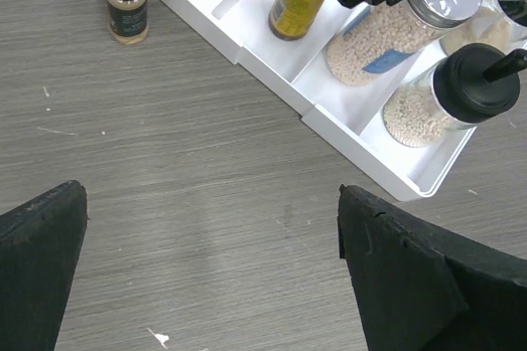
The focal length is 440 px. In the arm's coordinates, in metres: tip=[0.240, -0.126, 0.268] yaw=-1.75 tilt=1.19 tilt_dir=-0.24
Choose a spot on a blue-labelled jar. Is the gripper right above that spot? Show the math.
Blue-labelled jar: pixel (376, 47)
Going straight down, the gripper lands at: (171, 245)
Offset right in the image ≈ 0.165 m
Offset up in the image ≈ 0.160 m
Image right, in the arm's axes = (cos(yaw), sin(yaw)) = (cos(-1.75), sin(-1.75)) = (-0.178, -0.984)
Image up, in the arm's axes = (-sin(yaw), cos(yaw)) = (0.984, -0.178)
Move = offset right × image right + offset up × image up = 0.165 × (-0.178, -0.984) + 0.160 × (0.984, -0.178) = (0.128, -0.191) m
Goal = tip + move = (0.240, -0.126) + (0.128, -0.191) = (0.368, -0.317) m
Length of the move = √(0.128² + (-0.191)²) = 0.230 m
Lined up (within 0.02 m)? 0.230 ≥ 0.02, so no
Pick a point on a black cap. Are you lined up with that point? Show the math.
Black cap: pixel (451, 93)
Going straight down, the gripper lands at: (171, 245)
Offset right in the image ≈ 0.214 m
Offset up in the image ≈ 0.113 m
Image right, in the arm's axes = (cos(yaw), sin(yaw)) = (cos(-1.75), sin(-1.75)) = (-0.178, -0.984)
Image up, in the arm's axes = (-sin(yaw), cos(yaw)) = (0.984, -0.178)
Move = offset right × image right + offset up × image up = 0.214 × (-0.178, -0.984) + 0.113 × (0.984, -0.178) = (0.073, -0.231) m
Goal = tip + move = (0.240, -0.126) + (0.073, -0.231) = (0.313, -0.357) m
Length of the move = √(0.073² + (-0.231)²) = 0.242 m
Lined up (within 0.02 m)? 0.242 ≥ 0.02, so no
